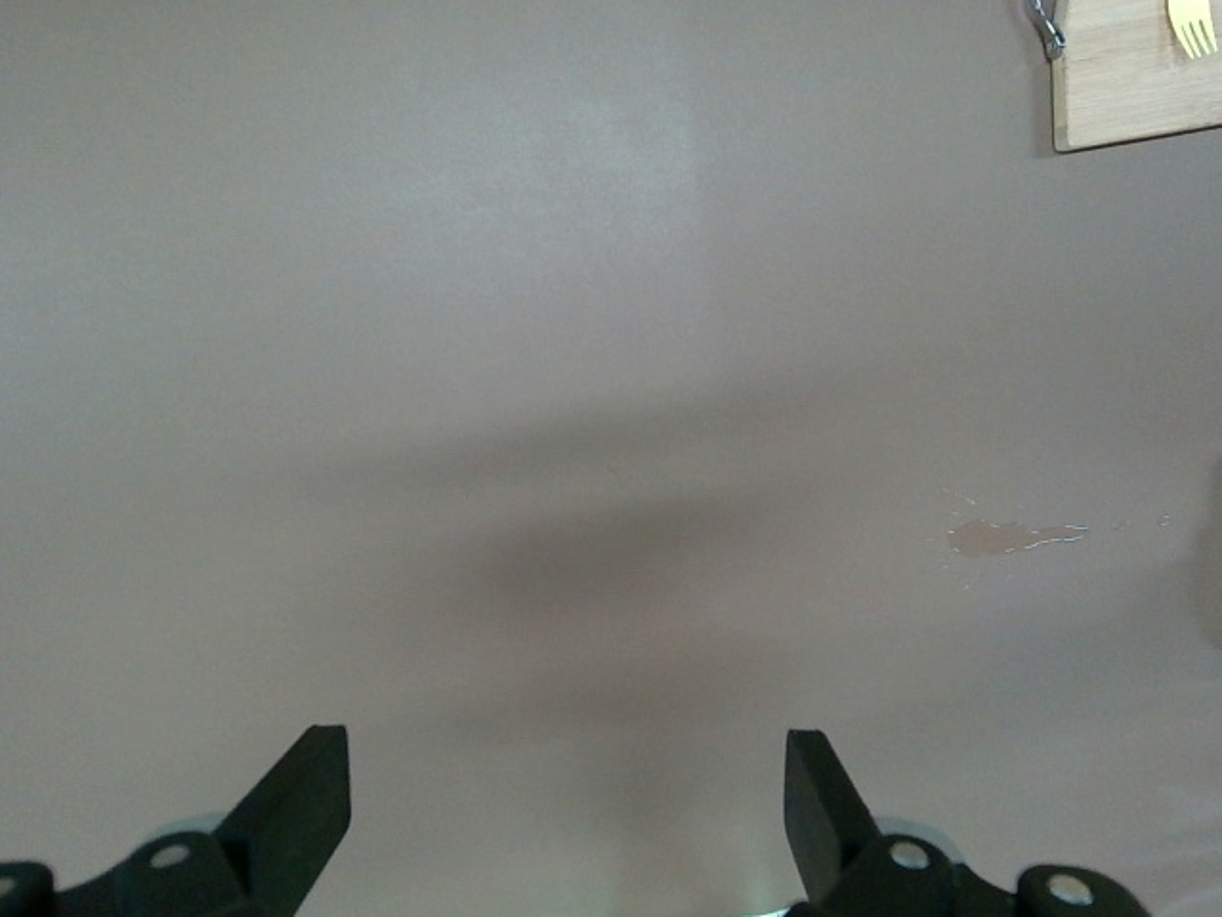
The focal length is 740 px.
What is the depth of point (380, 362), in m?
0.52
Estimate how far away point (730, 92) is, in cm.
49.3
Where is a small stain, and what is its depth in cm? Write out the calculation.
Pixel: (1011, 537)
Endpoints: (949, 538), (1077, 538)
Apparent size = 1077 - 949 = 128 px
Actual size ≈ 10.6 cm
Depth = focal length * actual size / apparent size = 740 * 10.6 / 128 = 61.3 cm
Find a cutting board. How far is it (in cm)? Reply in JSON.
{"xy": [1140, 79], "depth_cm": 49.5}
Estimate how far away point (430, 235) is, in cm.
50.5
